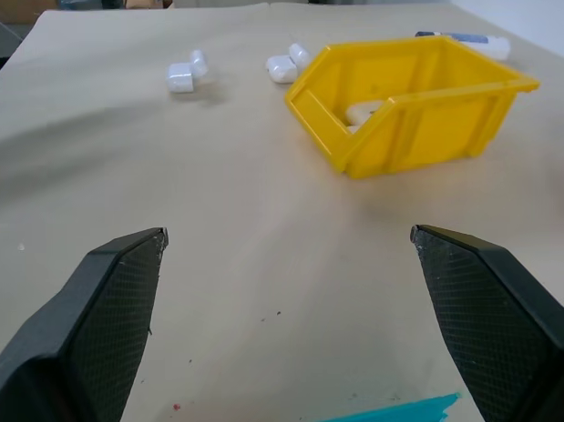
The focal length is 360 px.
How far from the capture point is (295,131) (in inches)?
14.29

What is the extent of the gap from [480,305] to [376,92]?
0.340m

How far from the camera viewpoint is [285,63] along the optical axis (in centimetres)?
43.1

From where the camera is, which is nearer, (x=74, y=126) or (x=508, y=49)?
(x=74, y=126)

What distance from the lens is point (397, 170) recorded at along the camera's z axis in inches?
12.08

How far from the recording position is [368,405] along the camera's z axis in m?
0.172

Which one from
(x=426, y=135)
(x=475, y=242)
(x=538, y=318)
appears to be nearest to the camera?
(x=538, y=318)

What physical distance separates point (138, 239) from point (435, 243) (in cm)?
7.3

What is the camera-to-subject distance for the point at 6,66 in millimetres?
454

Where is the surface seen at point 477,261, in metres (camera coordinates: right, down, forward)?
(0.040, 0.010, 0.074)

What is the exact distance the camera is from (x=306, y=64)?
426 millimetres

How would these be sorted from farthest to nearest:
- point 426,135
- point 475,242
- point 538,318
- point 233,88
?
point 233,88 > point 426,135 > point 475,242 > point 538,318

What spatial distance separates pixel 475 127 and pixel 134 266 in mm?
315

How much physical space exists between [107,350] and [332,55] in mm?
327

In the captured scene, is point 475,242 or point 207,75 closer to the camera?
point 475,242

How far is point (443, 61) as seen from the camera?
1.229 ft

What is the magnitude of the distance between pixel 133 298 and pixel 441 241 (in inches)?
2.85

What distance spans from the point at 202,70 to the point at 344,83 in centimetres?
16.6

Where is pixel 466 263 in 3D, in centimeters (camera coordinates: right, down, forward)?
(3.9, 1.1, 7.7)

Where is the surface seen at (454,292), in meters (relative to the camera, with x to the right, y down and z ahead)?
(0.039, 0.018, 0.082)

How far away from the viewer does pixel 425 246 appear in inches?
3.84

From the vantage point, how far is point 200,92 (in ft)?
1.355

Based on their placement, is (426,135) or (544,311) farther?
(426,135)
